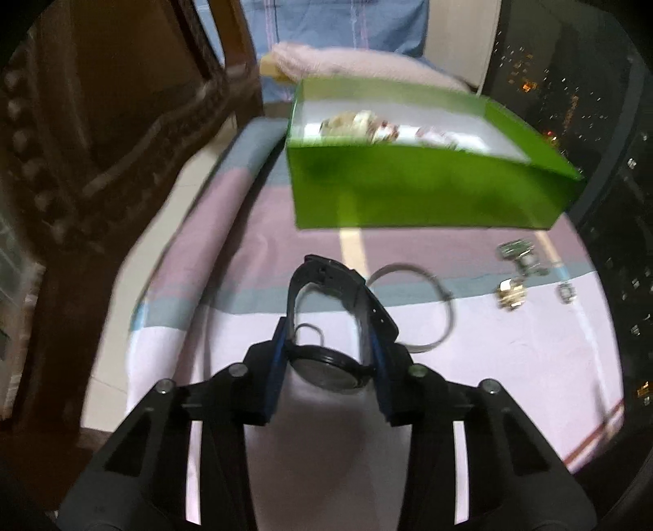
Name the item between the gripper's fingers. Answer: A black watch.
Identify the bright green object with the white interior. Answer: It is an open box with some small items inside.
What is the depth value of the black watch at pixel (327, 360) (millimeters)? Answer: From the viewpoint of this photo, the black watch at pixel (327, 360) is 87 mm away.
Give me the depth of the surface at (133, 217). Answer in millimeters. Answer: Relative to the camera, the surface at (133, 217) sits at a depth of 94 mm.
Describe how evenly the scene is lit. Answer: Unevenly, with a bright centre and darker edges.
the surface at (338, 103) vs the surface at (399, 144), which is further away Answer: Of the surface at (338, 103) and the surface at (399, 144), the more remote from the camera is the surface at (338, 103).
How far is the open green box at pixel (408, 192) from where the picture was taken (millimeters)? Answer: Measured from the camera, the open green box at pixel (408, 192) is 160 mm away.
